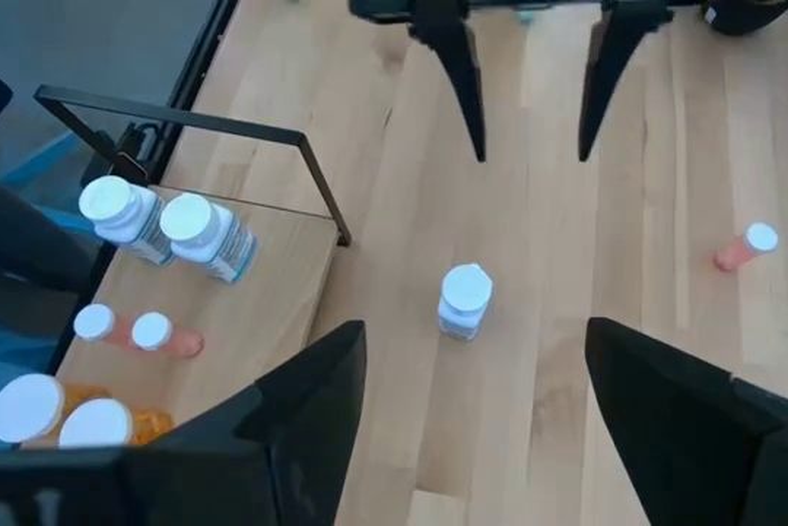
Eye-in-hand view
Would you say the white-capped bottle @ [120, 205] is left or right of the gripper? left
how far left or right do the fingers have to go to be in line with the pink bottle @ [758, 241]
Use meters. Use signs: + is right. 0.272
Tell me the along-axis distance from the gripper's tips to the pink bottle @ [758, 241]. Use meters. 0.298
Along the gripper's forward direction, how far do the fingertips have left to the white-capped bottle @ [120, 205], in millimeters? 258
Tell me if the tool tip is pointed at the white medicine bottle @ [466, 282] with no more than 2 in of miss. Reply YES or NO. NO
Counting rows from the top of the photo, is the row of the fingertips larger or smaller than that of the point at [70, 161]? larger
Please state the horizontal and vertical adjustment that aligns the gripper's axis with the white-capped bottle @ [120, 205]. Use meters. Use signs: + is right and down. -0.255, 0.032
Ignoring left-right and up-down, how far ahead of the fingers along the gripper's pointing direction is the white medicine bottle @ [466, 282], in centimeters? 25.6
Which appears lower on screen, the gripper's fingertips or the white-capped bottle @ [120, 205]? the gripper's fingertips
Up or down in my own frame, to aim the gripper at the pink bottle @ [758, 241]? down
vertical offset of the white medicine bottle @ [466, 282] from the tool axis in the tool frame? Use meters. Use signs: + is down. 0.096
